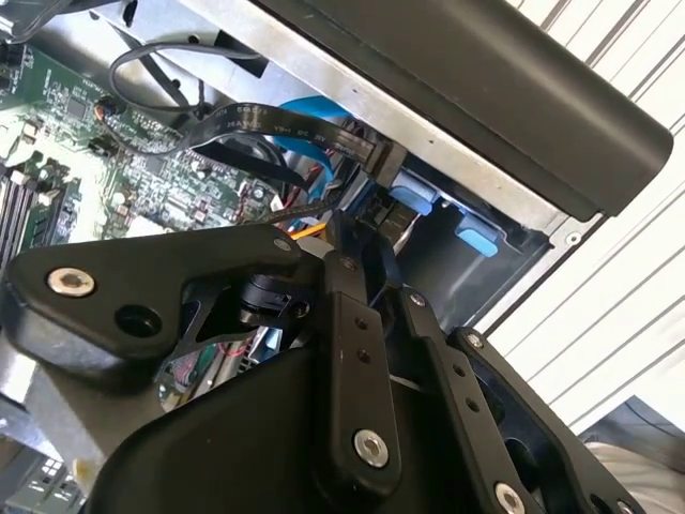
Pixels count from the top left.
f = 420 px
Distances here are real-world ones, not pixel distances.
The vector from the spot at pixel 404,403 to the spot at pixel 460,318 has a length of 10.7 cm.
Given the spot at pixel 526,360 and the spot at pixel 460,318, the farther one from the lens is the spot at pixel 526,360.
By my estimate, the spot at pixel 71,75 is 27.3 cm from the camera.
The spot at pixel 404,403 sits 8.6 cm from the camera.
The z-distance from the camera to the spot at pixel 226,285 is 9.5 cm.
